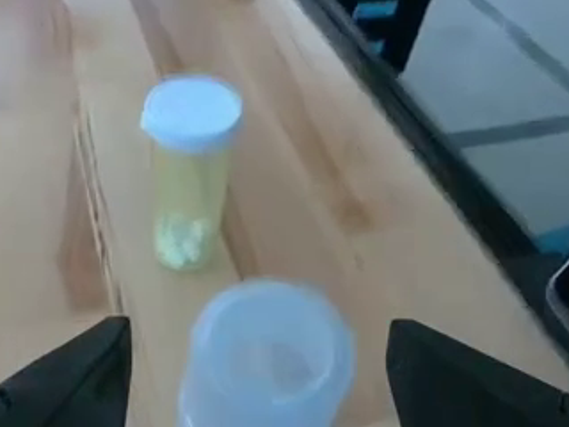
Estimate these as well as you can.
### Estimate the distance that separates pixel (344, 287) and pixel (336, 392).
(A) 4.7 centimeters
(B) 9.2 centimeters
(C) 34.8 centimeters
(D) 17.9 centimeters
(B)

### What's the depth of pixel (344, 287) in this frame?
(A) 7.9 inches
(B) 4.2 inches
(A)

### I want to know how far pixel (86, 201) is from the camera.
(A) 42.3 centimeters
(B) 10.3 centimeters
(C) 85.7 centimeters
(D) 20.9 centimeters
(D)

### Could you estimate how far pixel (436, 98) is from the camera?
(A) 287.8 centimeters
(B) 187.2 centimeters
(B)

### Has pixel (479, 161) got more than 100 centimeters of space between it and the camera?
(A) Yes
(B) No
(A)

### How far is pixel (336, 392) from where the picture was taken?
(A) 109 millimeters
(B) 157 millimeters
(A)

